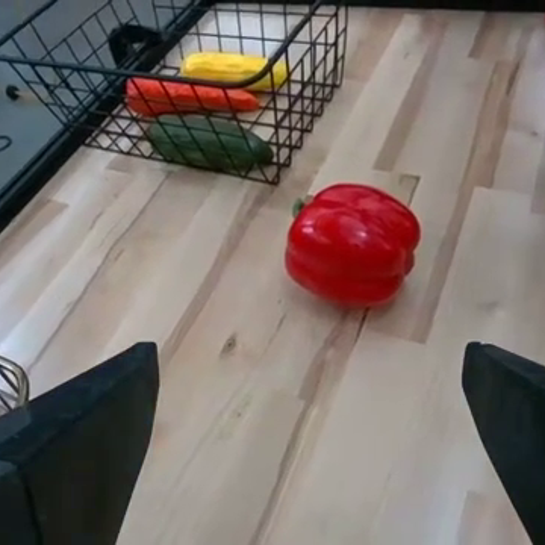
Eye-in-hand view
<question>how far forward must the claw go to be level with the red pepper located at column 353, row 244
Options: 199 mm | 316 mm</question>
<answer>199 mm</answer>
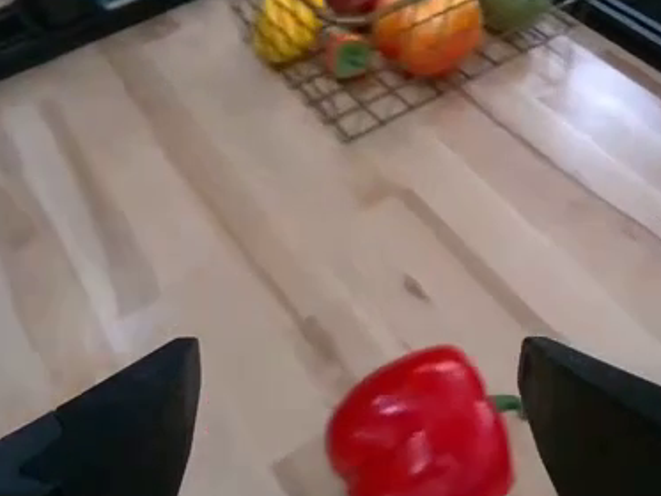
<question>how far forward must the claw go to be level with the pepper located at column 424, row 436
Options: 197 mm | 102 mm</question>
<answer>102 mm</answer>
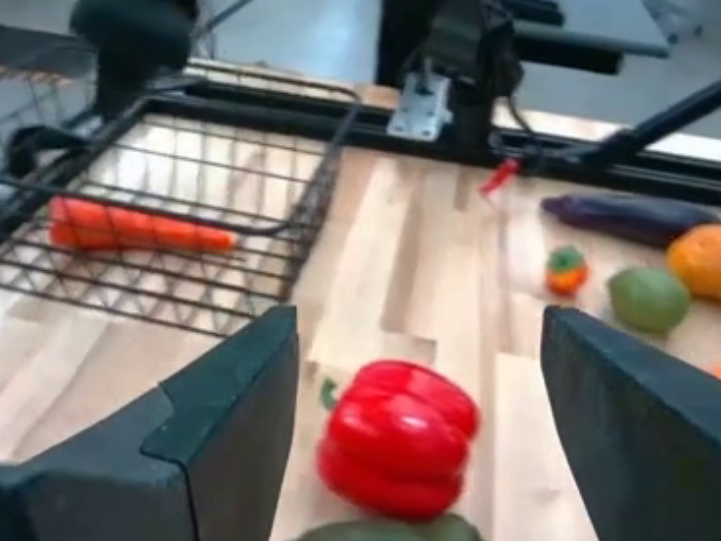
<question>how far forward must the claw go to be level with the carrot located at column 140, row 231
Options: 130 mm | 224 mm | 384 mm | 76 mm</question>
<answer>384 mm</answer>
